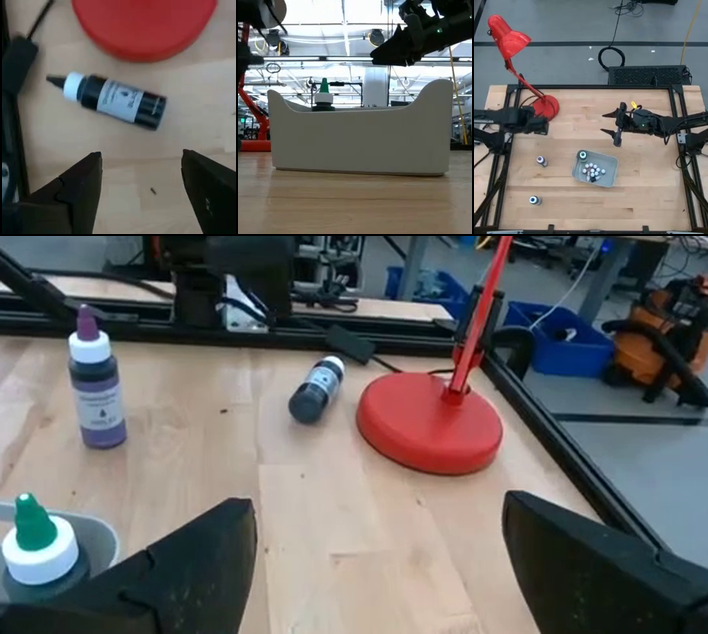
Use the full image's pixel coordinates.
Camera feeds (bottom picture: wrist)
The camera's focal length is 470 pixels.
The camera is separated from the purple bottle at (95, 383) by 35 cm.
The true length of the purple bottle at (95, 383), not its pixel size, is 12 cm.
